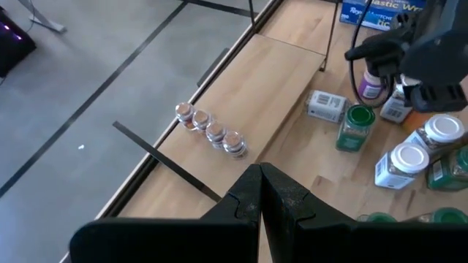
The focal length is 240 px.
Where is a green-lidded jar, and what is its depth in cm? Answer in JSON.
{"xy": [360, 117], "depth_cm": 39.2}
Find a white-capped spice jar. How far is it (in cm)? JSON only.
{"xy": [441, 131], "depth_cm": 35.3}
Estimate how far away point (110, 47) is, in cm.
230.4
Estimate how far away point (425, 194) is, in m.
0.414
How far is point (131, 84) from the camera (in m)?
1.982
